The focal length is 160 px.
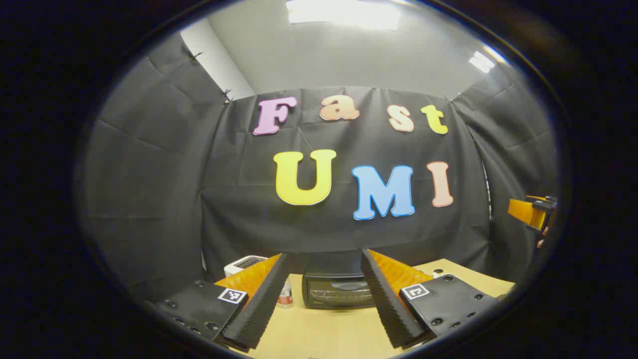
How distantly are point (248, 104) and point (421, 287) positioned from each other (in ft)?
4.547

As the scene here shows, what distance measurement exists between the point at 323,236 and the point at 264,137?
753mm

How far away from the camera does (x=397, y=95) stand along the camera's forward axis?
929 mm

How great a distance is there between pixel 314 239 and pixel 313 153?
1.702 feet

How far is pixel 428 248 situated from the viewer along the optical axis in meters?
0.714

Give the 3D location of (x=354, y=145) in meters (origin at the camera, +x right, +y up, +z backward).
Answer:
(0.195, 0.242, -0.871)

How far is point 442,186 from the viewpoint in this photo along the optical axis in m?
0.776

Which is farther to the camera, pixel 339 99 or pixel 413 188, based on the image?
pixel 339 99

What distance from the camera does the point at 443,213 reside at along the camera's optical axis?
741 millimetres

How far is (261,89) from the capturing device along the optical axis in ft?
6.143

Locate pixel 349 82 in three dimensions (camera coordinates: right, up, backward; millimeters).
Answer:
(359, 1407, -1559)

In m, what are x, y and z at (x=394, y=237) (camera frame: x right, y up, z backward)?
(0.399, -0.332, -0.747)

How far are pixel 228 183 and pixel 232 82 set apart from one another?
1.627 metres

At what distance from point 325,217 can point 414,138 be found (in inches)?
30.99

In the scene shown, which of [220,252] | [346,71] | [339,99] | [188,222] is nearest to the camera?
[188,222]

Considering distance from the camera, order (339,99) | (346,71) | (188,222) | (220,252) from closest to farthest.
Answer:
(188,222), (220,252), (339,99), (346,71)

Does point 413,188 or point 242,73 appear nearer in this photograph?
point 413,188

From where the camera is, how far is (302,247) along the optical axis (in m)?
0.769

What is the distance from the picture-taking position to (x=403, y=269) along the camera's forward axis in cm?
9.3

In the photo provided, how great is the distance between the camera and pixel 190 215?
659 mm

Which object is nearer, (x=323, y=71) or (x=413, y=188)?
(x=413, y=188)

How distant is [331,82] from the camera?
5.338 ft

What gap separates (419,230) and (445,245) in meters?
0.280
